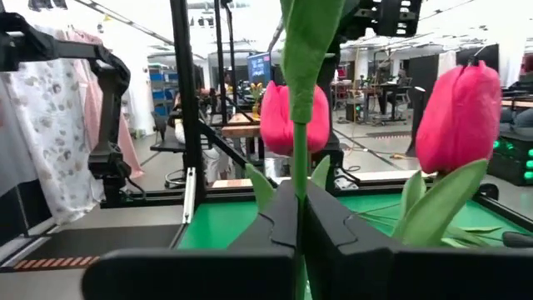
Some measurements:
the red flower located at x=460, y=124 real-world length = 3.9 centimetres
the red flower located at x=460, y=124 distance to camera = 9.8 centimetres
camera range to the green leaf located at x=263, y=190 = 14.3 centimetres
